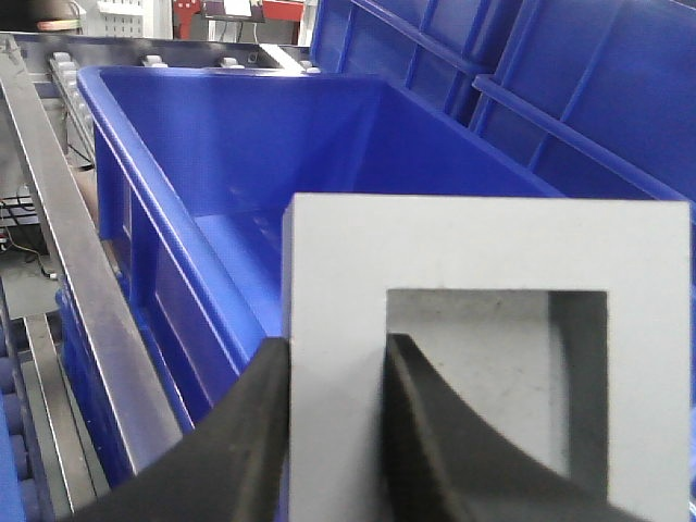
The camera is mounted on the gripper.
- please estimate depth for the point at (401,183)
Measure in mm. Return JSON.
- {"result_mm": 638}
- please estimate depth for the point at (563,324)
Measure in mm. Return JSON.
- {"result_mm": 129}
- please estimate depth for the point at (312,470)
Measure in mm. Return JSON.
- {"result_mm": 105}
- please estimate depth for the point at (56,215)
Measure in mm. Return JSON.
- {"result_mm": 531}
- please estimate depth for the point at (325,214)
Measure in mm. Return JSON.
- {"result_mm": 102}
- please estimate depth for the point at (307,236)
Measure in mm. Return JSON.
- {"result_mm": 100}
